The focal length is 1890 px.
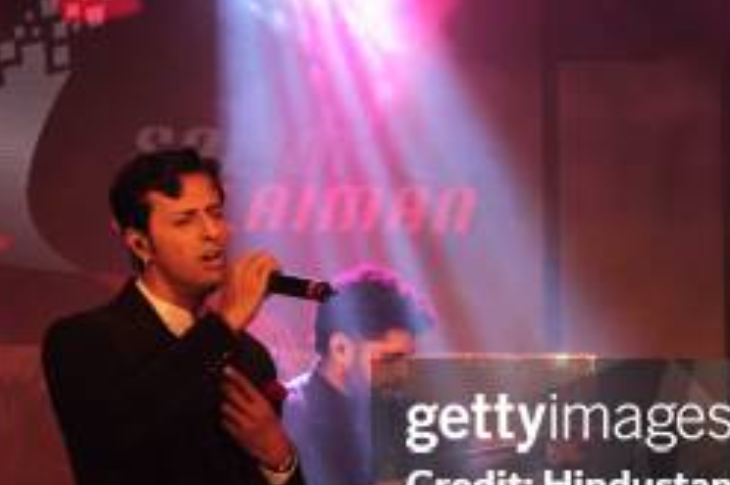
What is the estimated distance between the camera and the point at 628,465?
4895 mm

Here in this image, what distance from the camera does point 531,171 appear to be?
7.81 m

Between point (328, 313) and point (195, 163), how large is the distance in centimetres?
241

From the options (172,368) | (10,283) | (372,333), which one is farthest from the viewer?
(10,283)

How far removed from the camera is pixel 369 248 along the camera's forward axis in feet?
25.2

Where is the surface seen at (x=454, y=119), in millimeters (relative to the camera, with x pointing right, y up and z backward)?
(364, 506, -7804)

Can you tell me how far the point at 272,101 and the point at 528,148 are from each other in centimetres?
106

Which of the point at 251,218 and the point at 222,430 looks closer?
the point at 222,430

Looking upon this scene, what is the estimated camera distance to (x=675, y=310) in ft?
25.5

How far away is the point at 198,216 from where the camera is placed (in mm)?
3300

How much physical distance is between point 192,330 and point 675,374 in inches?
89.0

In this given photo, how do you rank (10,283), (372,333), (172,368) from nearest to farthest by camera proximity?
1. (172,368)
2. (372,333)
3. (10,283)

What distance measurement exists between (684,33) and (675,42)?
0.18 ft

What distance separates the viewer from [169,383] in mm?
3089

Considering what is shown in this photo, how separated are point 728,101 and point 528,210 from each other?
3.11ft

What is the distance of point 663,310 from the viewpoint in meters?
7.77

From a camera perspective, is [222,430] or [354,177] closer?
[222,430]

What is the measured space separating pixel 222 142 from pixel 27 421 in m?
1.37

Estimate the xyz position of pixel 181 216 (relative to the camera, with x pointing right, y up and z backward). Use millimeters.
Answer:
(-321, 46, -3295)

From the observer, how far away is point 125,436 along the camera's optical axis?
313 cm

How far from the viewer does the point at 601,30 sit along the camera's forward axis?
791cm

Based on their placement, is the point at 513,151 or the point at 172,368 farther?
the point at 513,151

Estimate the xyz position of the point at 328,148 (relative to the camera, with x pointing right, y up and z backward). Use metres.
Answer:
(-0.15, 0.38, -7.73)
